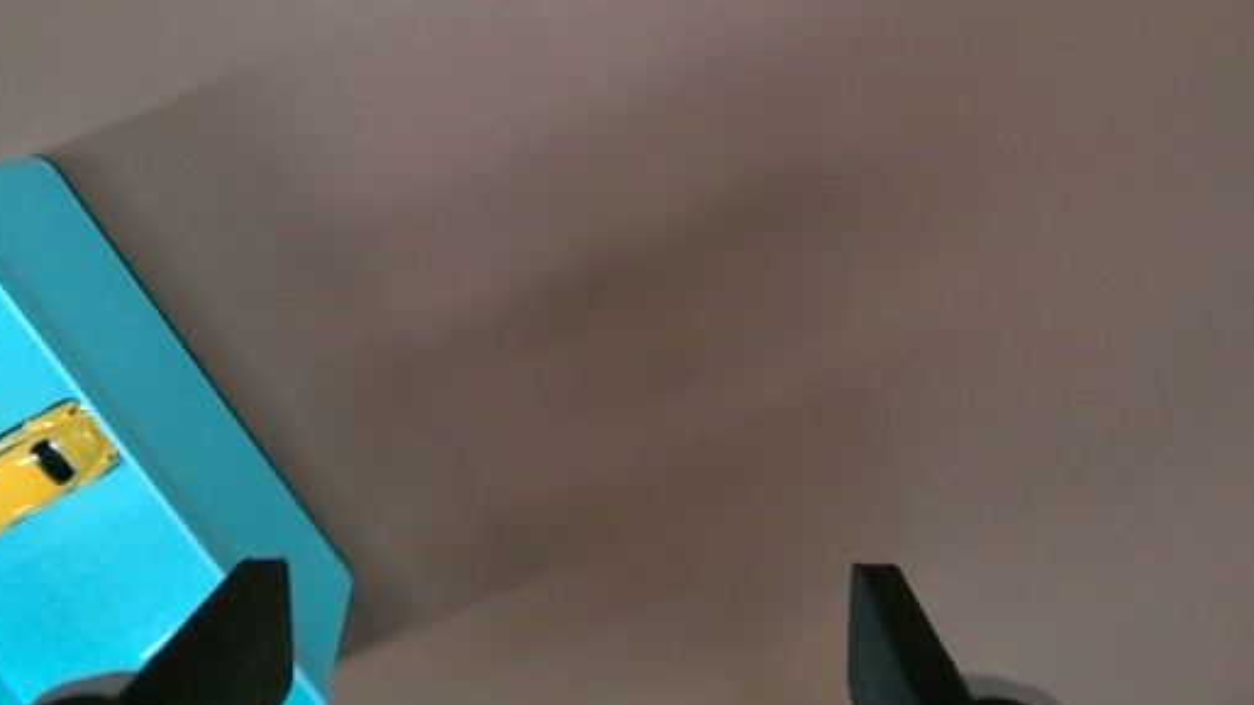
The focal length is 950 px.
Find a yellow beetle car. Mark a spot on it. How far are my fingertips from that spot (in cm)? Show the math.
Where the fingertips would meet: at (575, 580), depth ≈ 16.4 cm
Yellow beetle car: at (18, 472), depth ≈ 49.8 cm
Ahead = object depth - fingertip depth = 49.8 - 16.4 = 33.4 cm
Right of the fingertips ≈ -31.7 cm
Down from the fingertips ≈ 7.0 cm
Straight-line distance = √(ahead² + right² + down²) = √(33.4² + (-31.7)² + 7.0²) = 46.6 cm
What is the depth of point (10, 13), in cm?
46.4
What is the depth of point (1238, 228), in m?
0.53
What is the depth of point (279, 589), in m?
0.15
